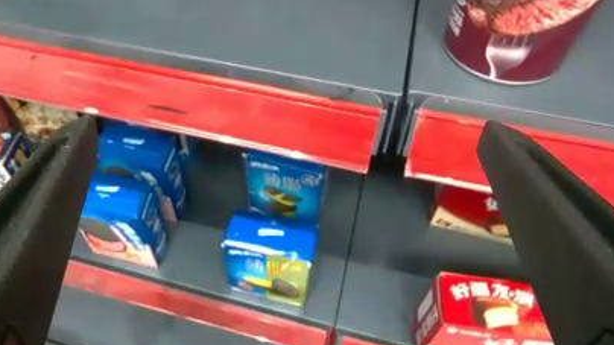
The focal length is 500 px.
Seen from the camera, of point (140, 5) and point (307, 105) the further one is point (140, 5).
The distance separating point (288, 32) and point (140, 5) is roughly 10.6cm.
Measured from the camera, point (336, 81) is 28.2cm away.
